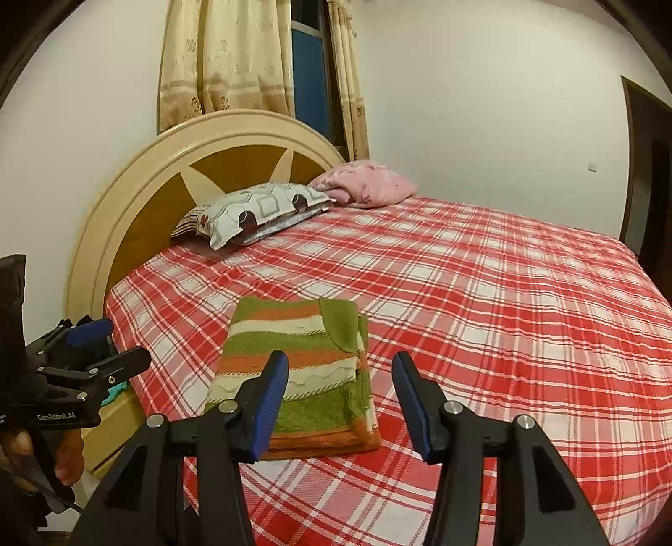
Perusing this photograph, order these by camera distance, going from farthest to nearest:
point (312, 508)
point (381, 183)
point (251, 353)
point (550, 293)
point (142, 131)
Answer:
point (381, 183) > point (142, 131) > point (550, 293) > point (251, 353) > point (312, 508)

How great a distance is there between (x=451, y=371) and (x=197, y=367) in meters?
0.356

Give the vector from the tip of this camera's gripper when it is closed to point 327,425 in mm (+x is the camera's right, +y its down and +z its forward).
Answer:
(-10, 83, 75)

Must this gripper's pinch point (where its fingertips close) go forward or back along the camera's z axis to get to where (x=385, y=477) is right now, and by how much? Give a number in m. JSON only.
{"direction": "forward", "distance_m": 0.059}

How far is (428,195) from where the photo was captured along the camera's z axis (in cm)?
179.3

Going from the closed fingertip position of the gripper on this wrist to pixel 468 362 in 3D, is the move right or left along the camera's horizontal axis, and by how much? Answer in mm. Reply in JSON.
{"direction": "right", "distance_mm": 173}

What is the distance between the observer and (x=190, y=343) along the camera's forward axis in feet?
1.244

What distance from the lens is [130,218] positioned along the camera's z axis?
25.98 inches

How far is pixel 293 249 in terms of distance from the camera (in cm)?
69.0

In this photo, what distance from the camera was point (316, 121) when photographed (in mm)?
1388

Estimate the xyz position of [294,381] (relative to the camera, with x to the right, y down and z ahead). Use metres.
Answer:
(-0.041, 0.088, 0.233)

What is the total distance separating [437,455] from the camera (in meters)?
0.065

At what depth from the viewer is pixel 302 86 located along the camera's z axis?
1.178 m

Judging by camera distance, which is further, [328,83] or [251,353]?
[328,83]

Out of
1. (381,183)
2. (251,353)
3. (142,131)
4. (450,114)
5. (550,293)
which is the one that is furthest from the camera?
(450,114)

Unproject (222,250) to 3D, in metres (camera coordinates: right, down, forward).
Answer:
(-0.365, -0.124, 0.757)

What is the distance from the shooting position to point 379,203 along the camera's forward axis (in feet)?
3.727

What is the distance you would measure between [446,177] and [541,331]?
1.687 metres

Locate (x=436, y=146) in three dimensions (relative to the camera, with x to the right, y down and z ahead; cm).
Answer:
(73.1, -106.0, 160.4)

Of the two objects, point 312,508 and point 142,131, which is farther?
point 142,131

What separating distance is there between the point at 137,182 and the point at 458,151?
1.954 metres

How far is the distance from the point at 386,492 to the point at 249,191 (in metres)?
0.943

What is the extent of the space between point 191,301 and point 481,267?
66.7 cm

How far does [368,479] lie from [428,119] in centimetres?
206.4

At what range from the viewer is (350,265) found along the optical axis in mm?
580

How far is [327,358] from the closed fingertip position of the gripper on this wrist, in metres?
0.133

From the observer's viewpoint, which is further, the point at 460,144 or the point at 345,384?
the point at 460,144
